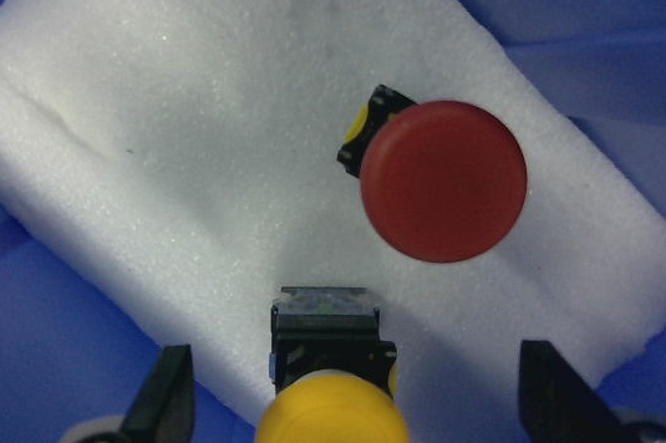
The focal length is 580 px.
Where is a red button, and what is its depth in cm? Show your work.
Location: (443, 176)
Opposite edges: (361, 181), (525, 181)
Apparent size = 525 − 361 = 164 px
Actual size ≈ 3.7 cm
Depth = focal length × actual size / apparent size = 580 × 3.7 / 164 = 13.1 cm
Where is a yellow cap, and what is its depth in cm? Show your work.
Location: (335, 412)
Opposite edges: (267, 411), (398, 411)
Apparent size = 398 − 267 = 131 px
Actual size ≈ 3.2 cm
Depth = focal length × actual size / apparent size = 580 × 3.2 / 131 = 14.2 cm
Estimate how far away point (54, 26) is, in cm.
20.1
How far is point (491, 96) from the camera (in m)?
0.204
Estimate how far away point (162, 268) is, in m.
0.212
